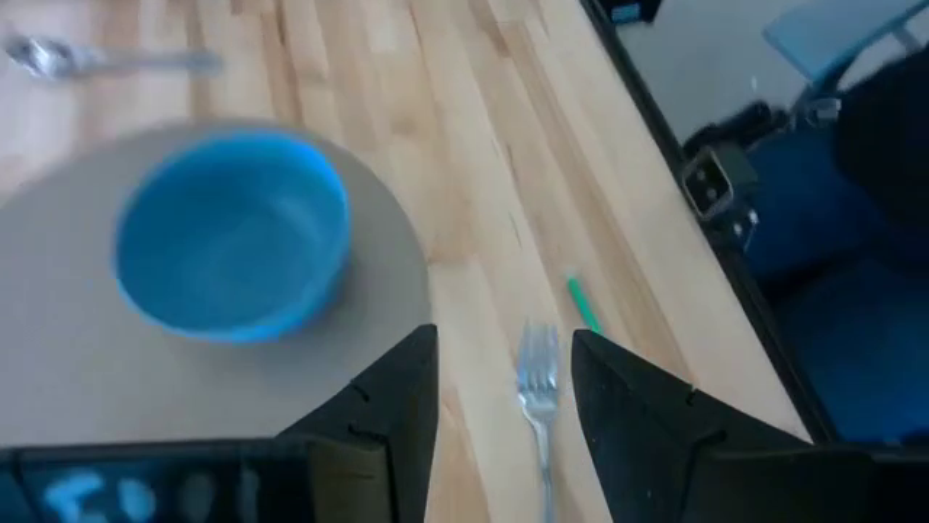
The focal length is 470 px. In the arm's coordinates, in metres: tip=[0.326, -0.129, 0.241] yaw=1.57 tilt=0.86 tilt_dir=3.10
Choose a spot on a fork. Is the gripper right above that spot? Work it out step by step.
Fork: at (537, 381)
Spot straight below the gripper: (469, 466)
Error right in the picture ≈ 0.049 m
Error up in the picture ≈ 0.057 m
Picture right, in the arm's axes = (cos(yaw), sin(yaw)) = (cos(1.57), sin(1.57)) = (0.001, 1.000)
Picture up, in the arm's axes = (-sin(yaw), cos(yaw)) = (-1.000, 0.001)
Move = error right × picture right + error up × picture up = 0.049 × (0.001, 1.000) + 0.057 × (-1.000, 0.001) = (-0.057, 0.049) m
Goal = tip + move = (0.326, -0.129) + (-0.057, 0.049) = (0.269, -0.080) m
Distance to move = √((-0.057)² + 0.049²) = 0.075 m
Lined up (within 0.02 m)? 0.075 ≥ 0.02, so no
